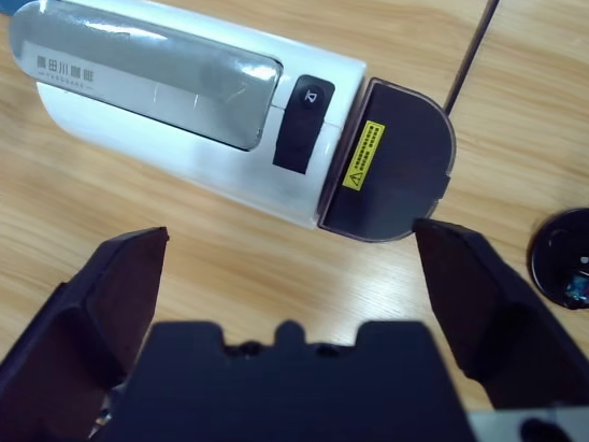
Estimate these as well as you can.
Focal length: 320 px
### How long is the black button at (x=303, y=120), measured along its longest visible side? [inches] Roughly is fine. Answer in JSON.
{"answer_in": 2}

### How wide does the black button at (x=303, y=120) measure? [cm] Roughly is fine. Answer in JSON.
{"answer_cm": 2}

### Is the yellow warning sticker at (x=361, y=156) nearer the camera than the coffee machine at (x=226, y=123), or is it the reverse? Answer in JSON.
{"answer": "coffee machine"}

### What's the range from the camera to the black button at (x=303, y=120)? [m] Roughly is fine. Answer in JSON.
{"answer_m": 0.16}

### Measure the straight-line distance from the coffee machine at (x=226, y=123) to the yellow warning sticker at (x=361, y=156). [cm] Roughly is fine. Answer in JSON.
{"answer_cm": 9}

